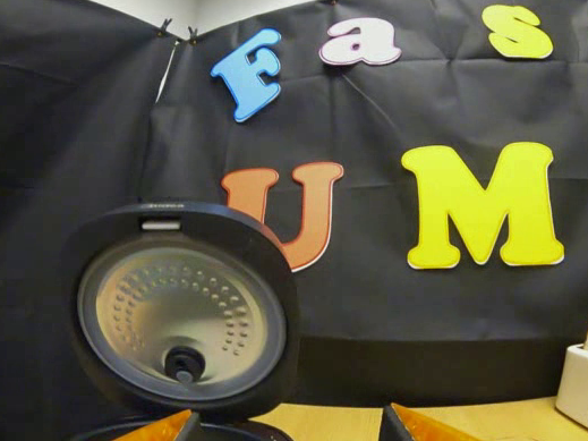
[INFO] depth of the point at (120,203): 90.4 cm
[INFO] the point at (576,317) or the point at (122,297) farther away: The point at (576,317)
[INFO] sensor-to-point at (162,136) distance: 98.6 cm
